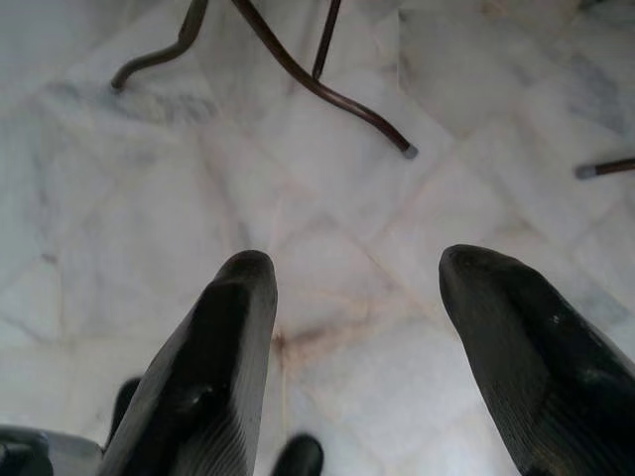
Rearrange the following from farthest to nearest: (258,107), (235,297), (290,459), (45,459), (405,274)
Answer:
(258,107), (405,274), (290,459), (45,459), (235,297)

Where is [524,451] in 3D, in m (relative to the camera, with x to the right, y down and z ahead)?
(0.036, 0.037, 0.069)

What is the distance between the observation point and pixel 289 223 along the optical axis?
741mm

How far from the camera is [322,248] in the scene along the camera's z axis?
72.2cm

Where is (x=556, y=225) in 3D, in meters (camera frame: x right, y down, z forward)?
(0.452, -0.024, 0.752)

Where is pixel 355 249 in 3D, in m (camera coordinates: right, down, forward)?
(0.070, 0.021, 0.719)

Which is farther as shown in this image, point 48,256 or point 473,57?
point 473,57

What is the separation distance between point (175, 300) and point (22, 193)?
0.41 meters

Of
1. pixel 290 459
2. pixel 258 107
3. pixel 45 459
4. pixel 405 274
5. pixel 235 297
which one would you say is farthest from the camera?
pixel 258 107

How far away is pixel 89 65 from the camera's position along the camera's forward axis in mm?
874

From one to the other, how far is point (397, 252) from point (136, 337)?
476 millimetres

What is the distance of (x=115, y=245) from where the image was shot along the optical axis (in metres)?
0.75

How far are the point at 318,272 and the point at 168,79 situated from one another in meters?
0.53

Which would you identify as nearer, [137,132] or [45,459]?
[45,459]

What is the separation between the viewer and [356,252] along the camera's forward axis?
28.24 inches

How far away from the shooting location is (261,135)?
807 mm

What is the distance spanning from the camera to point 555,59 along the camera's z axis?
84.0 centimetres

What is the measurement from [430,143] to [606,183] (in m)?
0.36

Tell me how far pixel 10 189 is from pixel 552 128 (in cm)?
111.0

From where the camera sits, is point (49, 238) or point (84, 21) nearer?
point (49, 238)

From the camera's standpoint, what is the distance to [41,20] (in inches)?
35.93

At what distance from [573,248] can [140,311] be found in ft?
2.59

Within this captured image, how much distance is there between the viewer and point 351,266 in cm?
70.9
